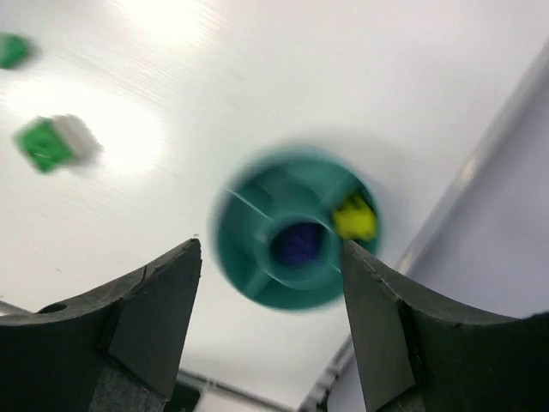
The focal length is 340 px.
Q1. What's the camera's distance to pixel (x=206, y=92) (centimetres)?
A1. about 33.8 cm

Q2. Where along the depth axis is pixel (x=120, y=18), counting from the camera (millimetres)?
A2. about 316 mm

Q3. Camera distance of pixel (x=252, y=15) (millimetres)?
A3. about 316 mm

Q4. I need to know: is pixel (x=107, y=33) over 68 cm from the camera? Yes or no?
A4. no

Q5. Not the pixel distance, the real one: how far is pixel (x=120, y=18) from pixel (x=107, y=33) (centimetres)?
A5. about 2.0 cm

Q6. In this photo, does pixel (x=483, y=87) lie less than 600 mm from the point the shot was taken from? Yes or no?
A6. yes

